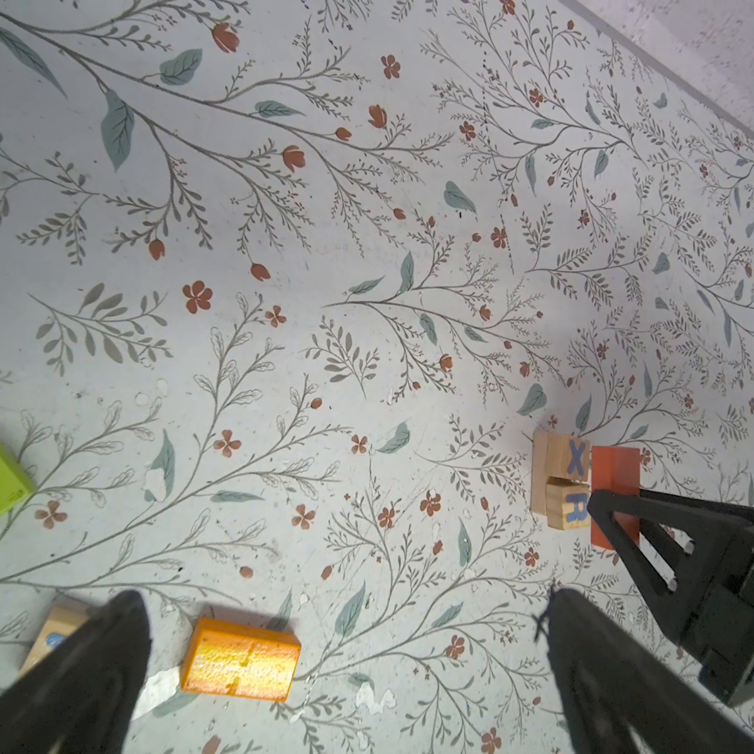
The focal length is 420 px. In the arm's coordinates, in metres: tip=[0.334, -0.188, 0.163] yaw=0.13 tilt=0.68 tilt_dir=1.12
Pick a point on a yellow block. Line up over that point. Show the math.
Yellow block: pixel (239, 661)
Spot straight below the gripper: (232, 494)
Gap right in the image ≈ 0.004 m
Gap up in the image ≈ -0.079 m
Image right, in the arm's axes = (cos(yaw), sin(yaw)) = (cos(0.13), sin(0.13)) = (0.992, 0.130)
Image up, in the arm's axes = (-sin(yaw), cos(yaw)) = (-0.130, 0.992)
Move = gap right * image right + gap up * image up = 0.004 * (0.992, 0.130) + (-0.079) * (-0.130, 0.992) = (0.014, -0.078) m
Goal = tip + move = (0.334, -0.188) + (0.014, -0.078) = (0.348, -0.266) m
Distance to move = sqrt(0.014^2 + (-0.078)^2) = 0.079 m
Lined up to begin with (within 0.02 m)? 0.079 >= 0.02, so no
